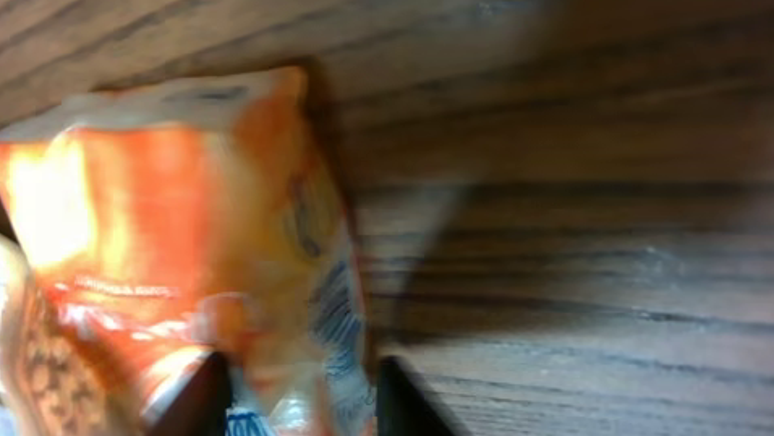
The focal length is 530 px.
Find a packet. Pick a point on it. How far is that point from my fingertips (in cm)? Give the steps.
Where the fingertips would meet: pixel (314, 380), depth: about 9.5 cm
Packet: pixel (164, 182), depth: about 7.0 cm
Ahead = object depth - fingertip depth = 7.0 - 9.5 = -2.5 cm
Right of the fingertips: about -2.0 cm
Down from the fingertips: about -3.6 cm
Total distance = sqrt(ahead^2 + right^2 + down^2) = sqrt((-2.5)^2 + (-2.0)^2 + (-3.6)^2) = 4.8 cm
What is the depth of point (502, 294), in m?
0.09
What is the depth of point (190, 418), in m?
0.07
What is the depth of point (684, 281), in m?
0.08
